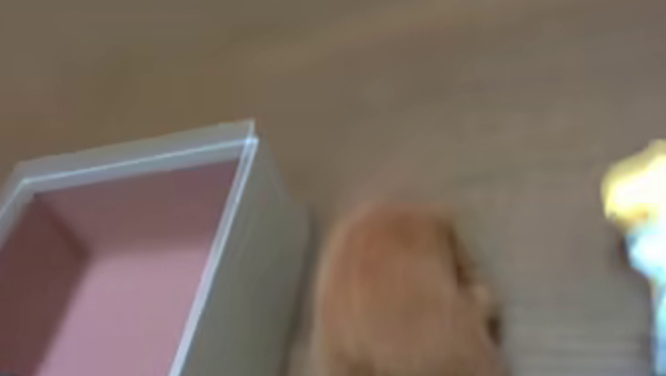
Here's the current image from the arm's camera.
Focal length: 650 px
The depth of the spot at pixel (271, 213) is 15.2 in.
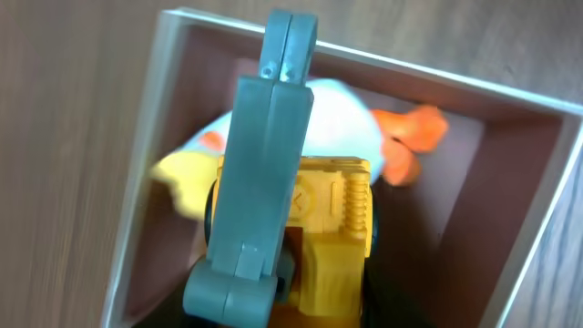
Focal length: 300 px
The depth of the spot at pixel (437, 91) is 6.2 in.
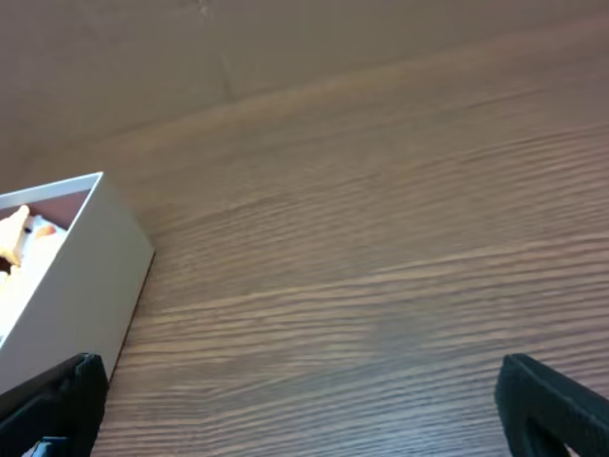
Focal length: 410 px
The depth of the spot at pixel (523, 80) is 18.1 in.
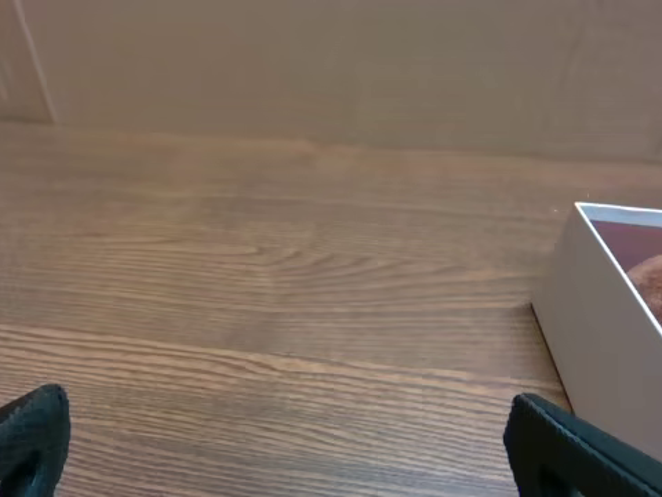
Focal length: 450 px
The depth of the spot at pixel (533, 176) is 22.3 in.
